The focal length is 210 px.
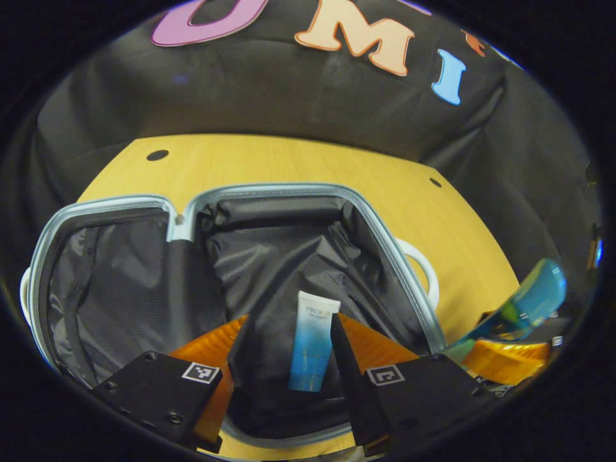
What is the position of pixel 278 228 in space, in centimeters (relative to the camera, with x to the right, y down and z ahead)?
(-4.0, -0.5, 27.7)

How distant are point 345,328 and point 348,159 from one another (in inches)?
19.92

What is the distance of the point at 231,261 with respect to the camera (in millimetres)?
226

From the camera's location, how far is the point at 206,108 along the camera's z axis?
1.258 feet

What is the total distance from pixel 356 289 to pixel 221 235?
0.612ft

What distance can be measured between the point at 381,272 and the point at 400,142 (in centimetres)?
57.1

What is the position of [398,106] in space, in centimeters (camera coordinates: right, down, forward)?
(27.1, -41.4, 45.7)

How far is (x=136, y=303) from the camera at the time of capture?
0.441 feet

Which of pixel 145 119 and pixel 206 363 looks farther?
pixel 145 119

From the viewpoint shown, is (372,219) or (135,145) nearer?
(372,219)

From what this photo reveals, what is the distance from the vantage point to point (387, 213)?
392 millimetres

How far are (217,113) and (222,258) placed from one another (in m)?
0.438

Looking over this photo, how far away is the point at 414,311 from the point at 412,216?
0.289 metres

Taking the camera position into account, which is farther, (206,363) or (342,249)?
(342,249)

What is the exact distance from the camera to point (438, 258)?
34.1 centimetres

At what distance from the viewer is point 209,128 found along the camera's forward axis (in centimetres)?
43.7

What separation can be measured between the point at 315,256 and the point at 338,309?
86mm

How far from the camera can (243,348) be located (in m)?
0.096

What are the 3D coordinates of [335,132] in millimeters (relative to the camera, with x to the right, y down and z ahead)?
(82, -324, 530)

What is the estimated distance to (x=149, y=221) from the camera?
0.614ft

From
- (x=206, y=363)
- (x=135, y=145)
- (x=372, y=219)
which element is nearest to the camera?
(x=206, y=363)

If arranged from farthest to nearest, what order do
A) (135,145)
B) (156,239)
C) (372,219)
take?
1. (135,145)
2. (372,219)
3. (156,239)

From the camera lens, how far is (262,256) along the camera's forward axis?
0.242 meters
